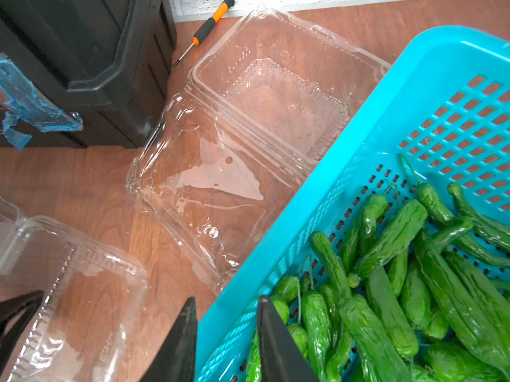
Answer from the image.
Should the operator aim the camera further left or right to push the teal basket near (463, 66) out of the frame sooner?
Left
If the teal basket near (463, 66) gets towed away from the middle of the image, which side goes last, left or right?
Left
